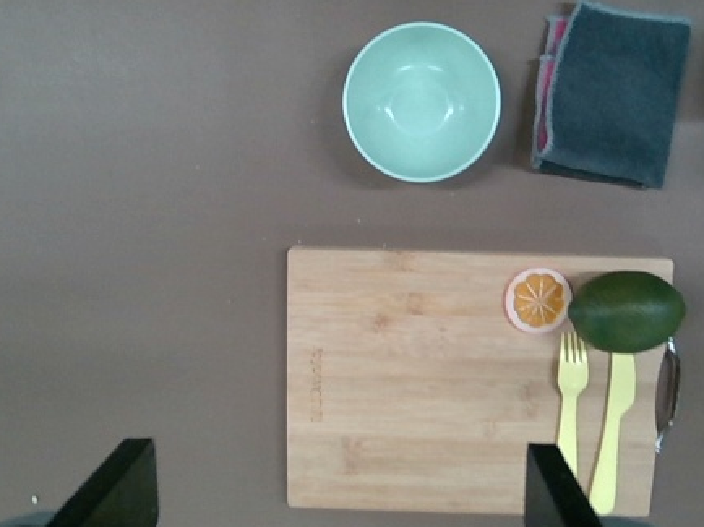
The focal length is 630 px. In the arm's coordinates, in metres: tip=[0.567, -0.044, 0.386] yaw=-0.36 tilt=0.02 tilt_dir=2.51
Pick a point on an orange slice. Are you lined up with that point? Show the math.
Orange slice: pixel (537, 299)
Going straight down, the gripper lands at: (381, 250)
Gap right in the picture ≈ 0.133 m
Gap up in the picture ≈ -0.043 m
Picture right, in the arm's axes = (cos(yaw), sin(yaw)) = (cos(-0.36), sin(-0.36)) = (0.936, -0.352)
Picture up, in the arm's axes = (-sin(yaw), cos(yaw)) = (0.352, 0.936)
Move = gap right × picture right + gap up × picture up = 0.133 × (0.936, -0.352) + (-0.043) × (0.352, 0.936) = (0.109, -0.087) m
New position = tip + move = (0.567, -0.044) + (0.109, -0.087) = (0.676, -0.131) m
Distance to move = √(0.109² + (-0.087)²) = 0.139 m
Lined up (within 0.02 m)? 0.139 ≥ 0.02, so no
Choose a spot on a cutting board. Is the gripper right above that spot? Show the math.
Cutting board: pixel (419, 393)
Going straight down, the gripper lands at: (381, 250)
Gap right in the picture ≈ 0.031 m
Gap up in the picture ≈ -0.127 m
Picture right, in the arm's axes = (cos(yaw), sin(yaw)) = (cos(-0.36), sin(-0.36)) = (0.936, -0.352)
Picture up, in the arm's axes = (-sin(yaw), cos(yaw)) = (0.352, 0.936)
Move = gap right × picture right + gap up × picture up = 0.031 × (0.936, -0.352) + (-0.127) × (0.352, 0.936) = (-0.016, -0.130) m
New position = tip + move = (0.567, -0.044) + (-0.016, -0.130) = (0.551, -0.174) m
Distance to move = √((-0.016)² + (-0.130)²) = 0.131 m
Lined up (within 0.02 m)? 0.131 ≥ 0.02, so no
